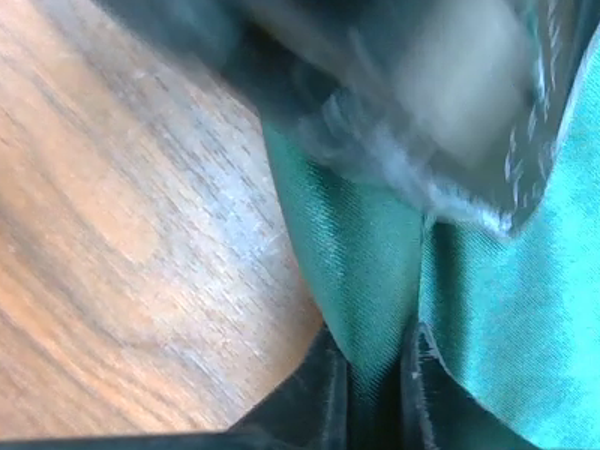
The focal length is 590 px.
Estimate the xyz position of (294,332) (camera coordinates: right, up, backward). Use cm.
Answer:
(-0.1, -2.8, -15.4)

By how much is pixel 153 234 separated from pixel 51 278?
0.029 m

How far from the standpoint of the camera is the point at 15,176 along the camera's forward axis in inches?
5.97

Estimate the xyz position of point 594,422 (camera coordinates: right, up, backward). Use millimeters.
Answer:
(79, -53, -146)

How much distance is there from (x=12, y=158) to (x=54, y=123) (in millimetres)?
14

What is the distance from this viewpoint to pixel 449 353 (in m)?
0.147

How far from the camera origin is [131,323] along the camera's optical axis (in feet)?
0.518

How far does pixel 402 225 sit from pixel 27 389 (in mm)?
113

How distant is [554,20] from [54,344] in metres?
0.141

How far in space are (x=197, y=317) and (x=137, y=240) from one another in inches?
0.95

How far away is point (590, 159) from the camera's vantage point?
0.133m

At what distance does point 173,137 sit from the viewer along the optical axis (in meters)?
0.145

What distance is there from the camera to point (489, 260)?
0.139 metres

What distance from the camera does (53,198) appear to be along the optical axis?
152mm

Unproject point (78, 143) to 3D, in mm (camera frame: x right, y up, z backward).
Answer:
(-51, 19, -148)

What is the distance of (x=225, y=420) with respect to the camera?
162mm

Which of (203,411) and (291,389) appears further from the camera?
(203,411)

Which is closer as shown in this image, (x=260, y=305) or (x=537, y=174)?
(x=537, y=174)

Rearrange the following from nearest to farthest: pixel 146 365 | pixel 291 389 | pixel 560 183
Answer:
1. pixel 291 389
2. pixel 560 183
3. pixel 146 365

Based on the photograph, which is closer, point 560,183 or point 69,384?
point 560,183

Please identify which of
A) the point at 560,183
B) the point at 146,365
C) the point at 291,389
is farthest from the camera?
the point at 146,365

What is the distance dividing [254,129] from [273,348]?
56 millimetres

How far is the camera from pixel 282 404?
0.093m
